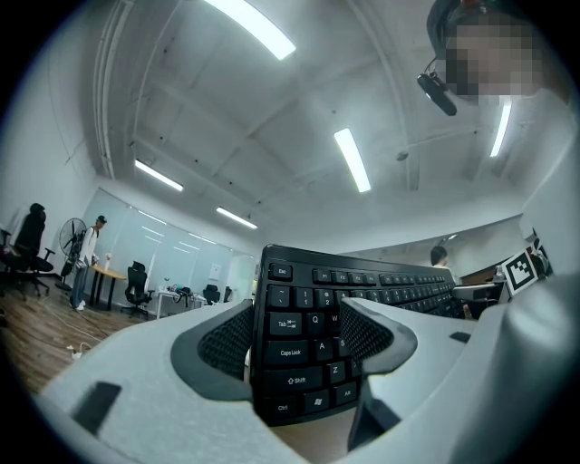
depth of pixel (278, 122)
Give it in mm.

2050 mm

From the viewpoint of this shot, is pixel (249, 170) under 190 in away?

yep

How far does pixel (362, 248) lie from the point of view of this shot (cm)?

291.0 cm

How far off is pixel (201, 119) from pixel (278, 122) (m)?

1.509 m

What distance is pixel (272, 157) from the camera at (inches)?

107.8 in

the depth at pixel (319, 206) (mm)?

4099 mm

